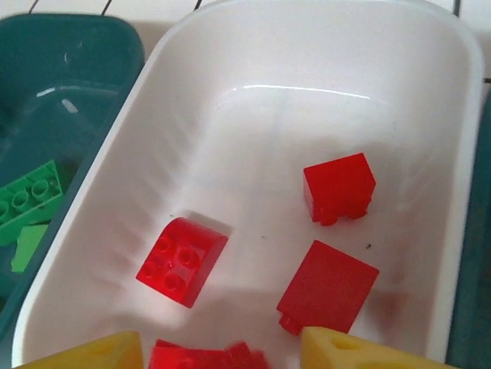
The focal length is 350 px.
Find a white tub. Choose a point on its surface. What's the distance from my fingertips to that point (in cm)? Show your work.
Where the fingertips would meet: at (219, 348), depth ≈ 9.3 cm
White tub: at (239, 134), depth ≈ 24.1 cm
Ahead = object depth - fingertip depth = 24.1 - 9.3 = 14.8 cm
Right of the fingertips ≈ 1.7 cm
Down from the fingertips ≈ -9.2 cm
Straight-line distance = √(ahead² + right² + down²) = √(14.8² + 1.7² + (-9.2)²) = 17.5 cm
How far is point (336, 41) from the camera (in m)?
0.200
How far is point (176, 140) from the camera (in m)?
0.228
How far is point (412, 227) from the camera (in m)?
0.176
